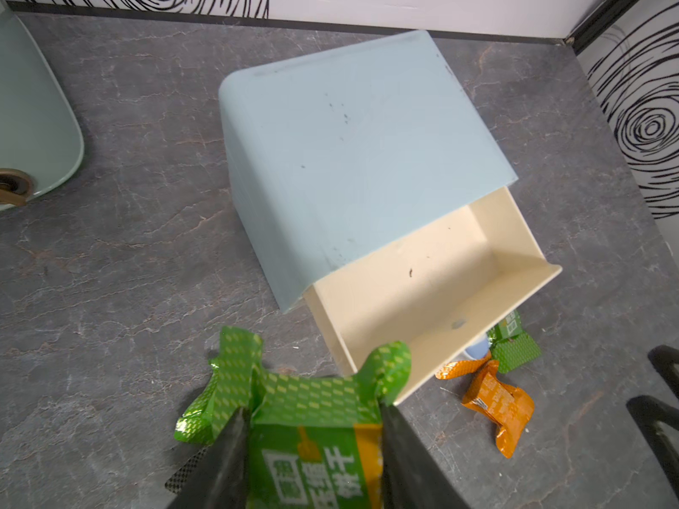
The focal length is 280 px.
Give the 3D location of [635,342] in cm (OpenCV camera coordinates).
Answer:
(40.3, 11.3, 43.0)

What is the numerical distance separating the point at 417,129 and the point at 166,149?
0.275 metres

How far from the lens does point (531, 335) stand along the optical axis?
1.263 ft

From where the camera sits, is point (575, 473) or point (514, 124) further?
point (514, 124)

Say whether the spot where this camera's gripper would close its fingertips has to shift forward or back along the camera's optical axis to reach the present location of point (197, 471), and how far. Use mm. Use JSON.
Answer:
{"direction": "back", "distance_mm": 32}

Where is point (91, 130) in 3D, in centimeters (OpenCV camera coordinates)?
(-27.4, -12.9, 29.0)

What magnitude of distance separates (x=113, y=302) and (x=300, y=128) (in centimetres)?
24.0

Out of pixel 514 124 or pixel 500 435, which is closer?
pixel 500 435

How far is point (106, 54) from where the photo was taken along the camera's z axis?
31.9cm

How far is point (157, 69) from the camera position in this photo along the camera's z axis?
333 mm

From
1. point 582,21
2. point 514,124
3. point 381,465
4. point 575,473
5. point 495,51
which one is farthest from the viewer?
point 582,21

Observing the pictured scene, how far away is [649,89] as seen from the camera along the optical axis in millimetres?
554

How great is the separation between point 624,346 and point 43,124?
70.0 cm

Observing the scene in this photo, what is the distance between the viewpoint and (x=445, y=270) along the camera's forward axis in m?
0.239

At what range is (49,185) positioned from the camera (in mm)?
242

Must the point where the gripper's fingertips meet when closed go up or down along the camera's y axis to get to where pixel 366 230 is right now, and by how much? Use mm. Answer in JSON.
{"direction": "up", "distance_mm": 64}

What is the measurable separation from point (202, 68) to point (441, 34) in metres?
0.411

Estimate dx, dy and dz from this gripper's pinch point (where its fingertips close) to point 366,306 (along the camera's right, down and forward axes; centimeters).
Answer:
(2.8, -1.6, 11.4)

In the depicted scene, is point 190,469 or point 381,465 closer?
point 381,465

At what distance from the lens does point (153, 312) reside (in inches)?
10.36

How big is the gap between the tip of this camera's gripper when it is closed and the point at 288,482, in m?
0.018

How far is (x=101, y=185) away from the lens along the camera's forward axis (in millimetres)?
278

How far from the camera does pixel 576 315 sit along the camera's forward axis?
0.413 metres

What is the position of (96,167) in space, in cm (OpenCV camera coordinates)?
(-26.0, -8.7, 28.2)

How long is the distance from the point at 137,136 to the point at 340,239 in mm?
295

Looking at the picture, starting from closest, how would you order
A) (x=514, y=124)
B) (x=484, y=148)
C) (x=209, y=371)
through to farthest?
(x=484, y=148) < (x=209, y=371) < (x=514, y=124)

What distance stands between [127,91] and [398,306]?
0.376 metres
